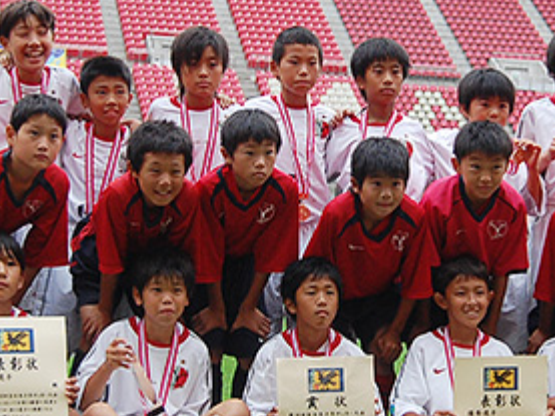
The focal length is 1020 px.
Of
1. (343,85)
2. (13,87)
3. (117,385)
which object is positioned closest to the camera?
(117,385)

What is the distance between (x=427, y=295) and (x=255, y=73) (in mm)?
18370

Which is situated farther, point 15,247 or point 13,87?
point 13,87

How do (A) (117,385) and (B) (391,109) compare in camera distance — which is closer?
(A) (117,385)

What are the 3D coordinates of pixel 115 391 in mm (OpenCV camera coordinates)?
(-670, 761, 4314)

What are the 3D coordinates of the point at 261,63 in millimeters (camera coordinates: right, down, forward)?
(-341, -3191, 22440)

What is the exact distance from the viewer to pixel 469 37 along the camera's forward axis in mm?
25274

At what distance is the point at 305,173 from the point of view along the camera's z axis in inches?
206

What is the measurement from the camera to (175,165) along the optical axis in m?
4.34

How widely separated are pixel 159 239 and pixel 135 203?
207 millimetres

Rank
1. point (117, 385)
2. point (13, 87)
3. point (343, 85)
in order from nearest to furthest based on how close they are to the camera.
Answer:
point (117, 385)
point (13, 87)
point (343, 85)

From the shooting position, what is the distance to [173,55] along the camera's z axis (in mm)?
5260

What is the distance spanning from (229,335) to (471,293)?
114cm

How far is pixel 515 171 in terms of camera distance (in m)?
5.36

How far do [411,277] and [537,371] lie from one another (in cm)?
79

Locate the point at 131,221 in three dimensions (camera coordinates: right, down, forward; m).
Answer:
(-0.64, 0.06, 4.53)

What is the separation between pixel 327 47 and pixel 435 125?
11.0 ft

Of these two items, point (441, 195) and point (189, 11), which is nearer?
point (441, 195)

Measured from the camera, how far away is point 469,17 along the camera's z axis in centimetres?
2607

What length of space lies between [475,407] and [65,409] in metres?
1.58

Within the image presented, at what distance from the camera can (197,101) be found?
5181 mm

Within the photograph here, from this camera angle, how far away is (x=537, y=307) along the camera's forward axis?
15.9 feet

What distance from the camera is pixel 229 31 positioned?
78.4 ft
